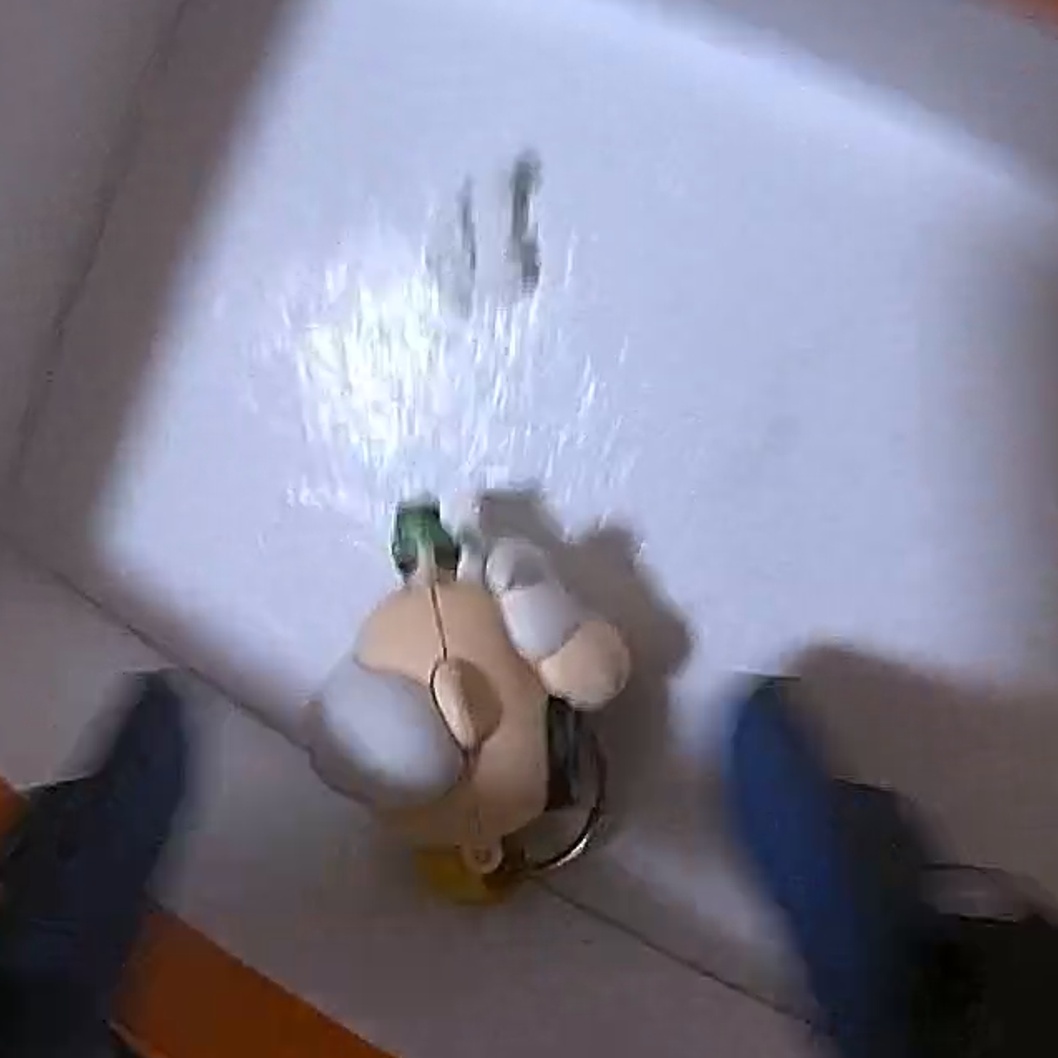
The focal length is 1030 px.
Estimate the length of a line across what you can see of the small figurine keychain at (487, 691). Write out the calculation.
Real size: about 4.0 cm
Edges: (416, 851), (546, 561)
Apparent size = sqrt((546 - 416)^2 + (851 - 561)^2) = 318 px
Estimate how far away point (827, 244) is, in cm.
12.4
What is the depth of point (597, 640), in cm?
12.2
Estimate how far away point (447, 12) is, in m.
0.137
